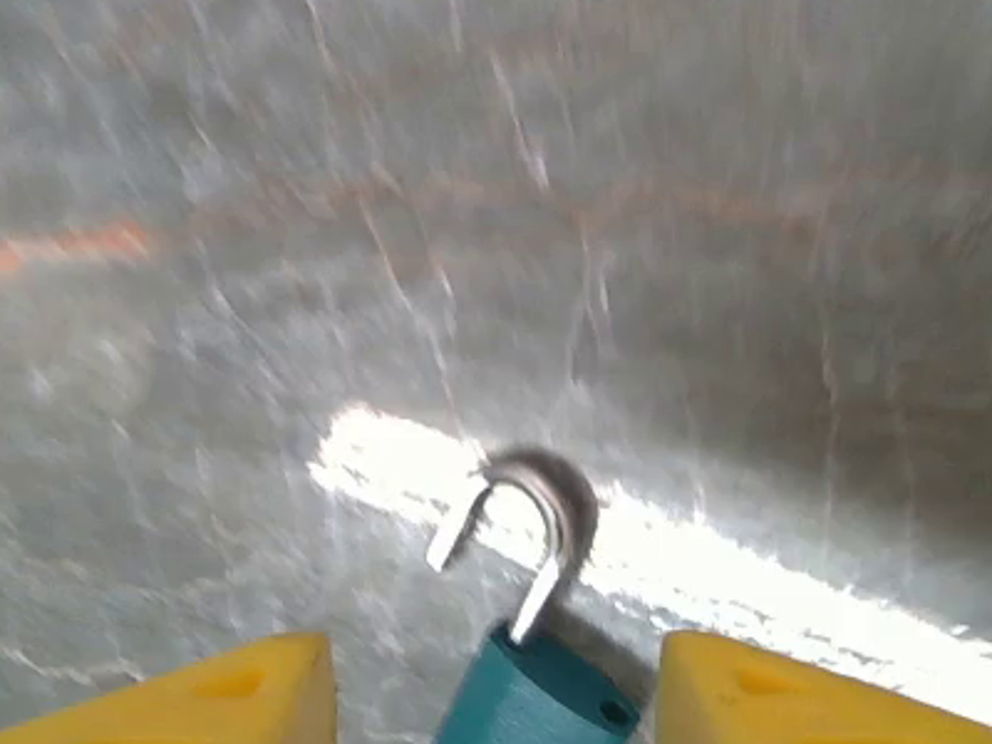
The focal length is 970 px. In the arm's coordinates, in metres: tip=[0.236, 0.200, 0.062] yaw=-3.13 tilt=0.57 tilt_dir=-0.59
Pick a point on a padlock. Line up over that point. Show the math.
Padlock: at (534, 730)
Going straight down, the gripper lands at: (655, 523)
Gap right in the picture ≈ -0.012 m
Gap up in the picture ≈ -0.029 m
Picture right, in the arm's axes = (cos(yaw), sin(yaw)) = (cos(-3.13), sin(-3.13)) = (-1.000, -0.012)
Picture up, in the arm's axes = (-sin(yaw), cos(yaw)) = (0.012, -1.000)
Move = gap right × picture right + gap up × picture up = -0.012 × (-1.000, -0.012) + (-0.029) × (0.012, -1.000) = (0.012, 0.029) m
New position = tip + move = (0.236, 0.200) + (0.012, 0.029) = (0.248, 0.229) m
Distance to move = √(0.012² + 0.029²) = 0.031 m
Lined up to begin with (within 0.02 m)? 0.031 ≥ 0.02, so no
